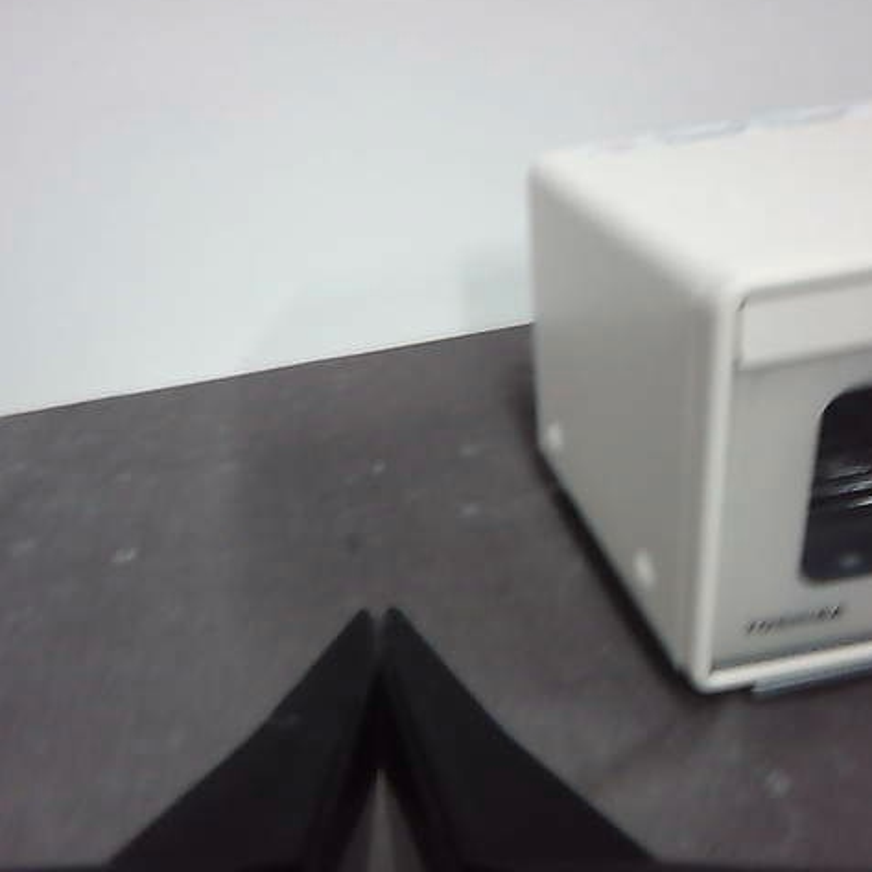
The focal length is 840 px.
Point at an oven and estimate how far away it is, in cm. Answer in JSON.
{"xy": [756, 395], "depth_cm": 27.8}
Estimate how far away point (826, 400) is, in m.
0.28
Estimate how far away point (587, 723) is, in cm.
37.0
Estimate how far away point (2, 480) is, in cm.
63.5
